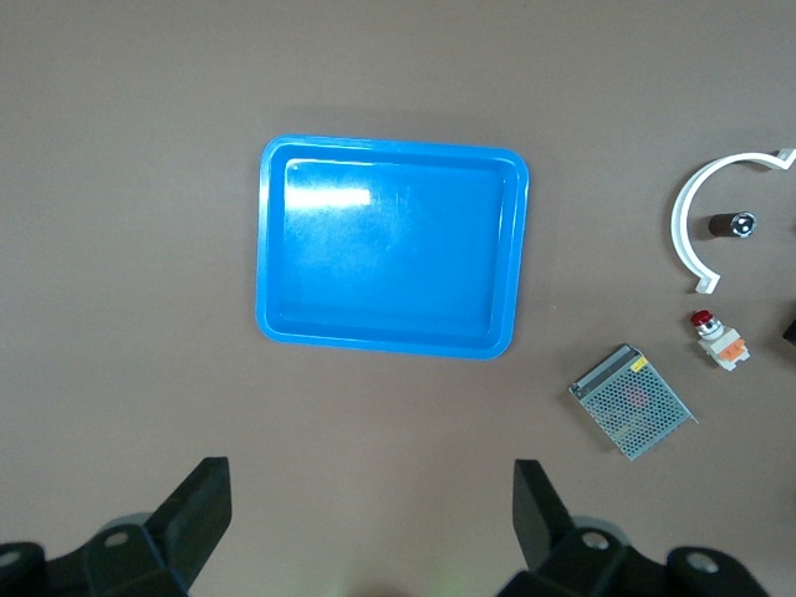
Operator: When the capacitor is dragged toward the photo's centre, which side of it leads, right or left? Answer in JSON.
Robot: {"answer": "left"}
Operator: If you guide a person facing the camera toward the capacitor by clock directions, with 12 straight ahead, is it closer to 3 o'clock or 9 o'clock? Answer in JSON.
Robot: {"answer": "9 o'clock"}
